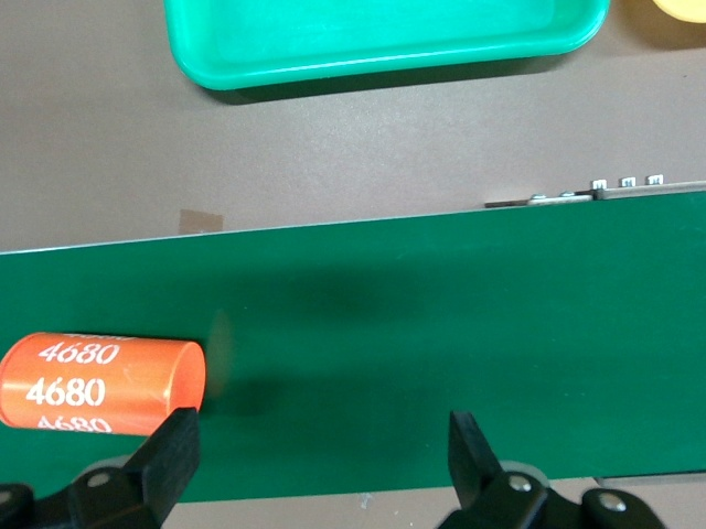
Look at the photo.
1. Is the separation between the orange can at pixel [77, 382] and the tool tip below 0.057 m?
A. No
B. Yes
A
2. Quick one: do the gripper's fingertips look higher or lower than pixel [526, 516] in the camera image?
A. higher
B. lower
A
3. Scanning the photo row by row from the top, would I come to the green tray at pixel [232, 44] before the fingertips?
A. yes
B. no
A
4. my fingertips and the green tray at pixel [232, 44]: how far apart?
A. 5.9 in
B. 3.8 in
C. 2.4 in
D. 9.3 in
D
